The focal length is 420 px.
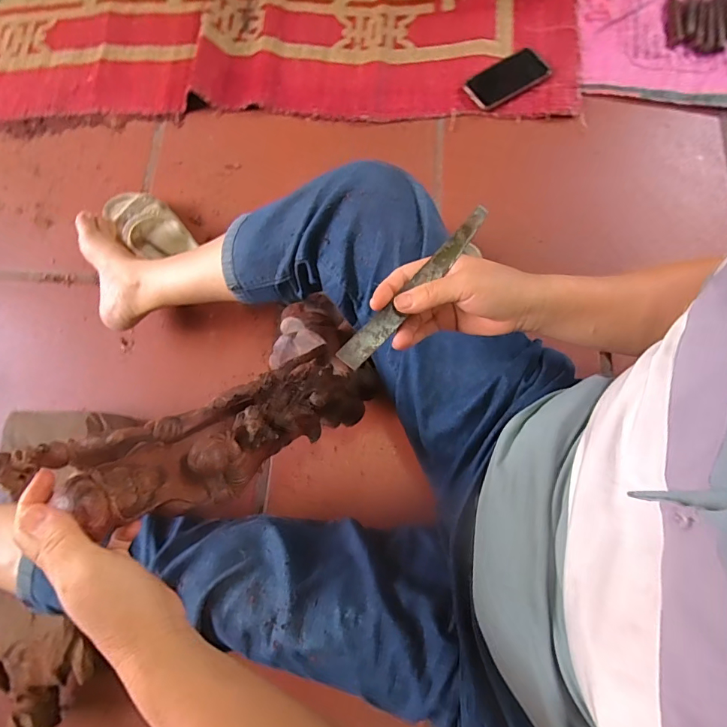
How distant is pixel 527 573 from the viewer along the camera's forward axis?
0.300 m

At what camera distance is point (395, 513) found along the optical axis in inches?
24.08

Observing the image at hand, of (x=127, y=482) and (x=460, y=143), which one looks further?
(x=460, y=143)

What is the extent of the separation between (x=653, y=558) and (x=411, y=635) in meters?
0.242

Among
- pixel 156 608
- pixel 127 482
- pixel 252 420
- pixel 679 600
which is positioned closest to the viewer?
pixel 679 600

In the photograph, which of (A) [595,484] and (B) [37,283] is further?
(B) [37,283]

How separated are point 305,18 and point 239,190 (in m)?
0.386

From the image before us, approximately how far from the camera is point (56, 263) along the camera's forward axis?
0.704 metres

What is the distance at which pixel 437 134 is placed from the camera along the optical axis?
754 millimetres

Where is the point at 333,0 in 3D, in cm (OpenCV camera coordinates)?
(-6.0, -71.9, 83.3)

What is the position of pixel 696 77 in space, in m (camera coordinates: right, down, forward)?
(0.594, -0.510, 0.751)

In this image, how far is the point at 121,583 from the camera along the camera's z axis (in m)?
0.249

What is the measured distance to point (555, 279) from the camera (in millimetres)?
348

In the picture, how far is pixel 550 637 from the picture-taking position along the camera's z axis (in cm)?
29.2

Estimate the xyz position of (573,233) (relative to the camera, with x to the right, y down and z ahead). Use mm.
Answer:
(352, -218, 705)

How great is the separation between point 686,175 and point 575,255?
0.240 m

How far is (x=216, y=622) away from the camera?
407 millimetres

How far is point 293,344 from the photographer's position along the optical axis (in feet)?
1.833

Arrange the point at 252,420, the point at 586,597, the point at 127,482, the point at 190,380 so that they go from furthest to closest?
the point at 190,380, the point at 252,420, the point at 127,482, the point at 586,597

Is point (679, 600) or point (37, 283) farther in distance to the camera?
point (37, 283)

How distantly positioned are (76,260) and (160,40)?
471 millimetres

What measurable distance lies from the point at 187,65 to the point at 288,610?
3.004ft

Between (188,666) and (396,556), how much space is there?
23.8cm
